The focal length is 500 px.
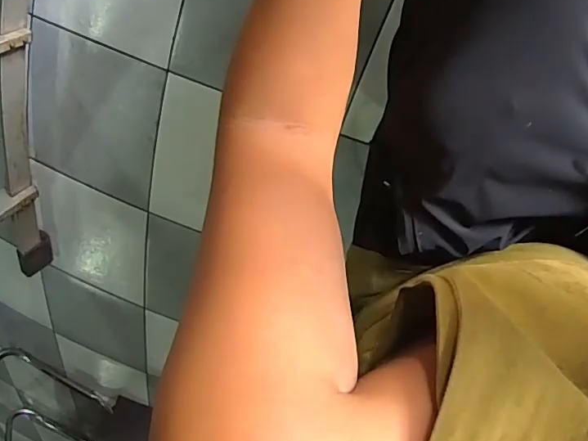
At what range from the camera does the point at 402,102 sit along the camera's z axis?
36.8 cm

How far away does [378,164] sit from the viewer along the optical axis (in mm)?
412

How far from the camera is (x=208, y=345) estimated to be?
0.213 m

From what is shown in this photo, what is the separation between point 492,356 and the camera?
0.683ft

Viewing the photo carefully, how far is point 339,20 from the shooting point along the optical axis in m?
0.327

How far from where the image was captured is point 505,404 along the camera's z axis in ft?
0.616

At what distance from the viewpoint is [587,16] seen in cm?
28.9

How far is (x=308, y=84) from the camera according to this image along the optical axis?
325 millimetres
